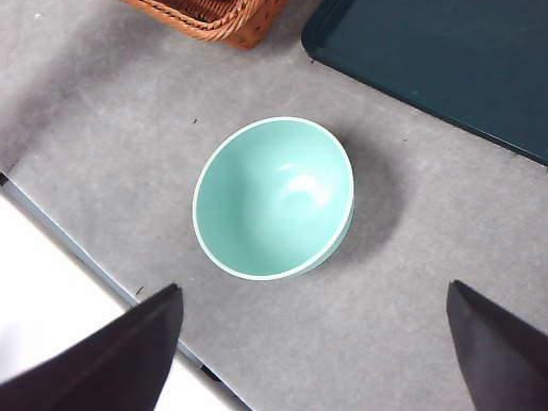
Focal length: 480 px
Q1. What is the depth gap between the gripper fingertips and the teal bowl @ (275, 190), along the approach direction only? (Unit: inches)
A1. 10.0

Q2. What direction, left or right, puts the gripper in line with the teal bowl @ (275, 190)?
A2. left

Q3. Tell me whether the dark green tray @ (515, 43) is left or right of the end effector.
A3. right

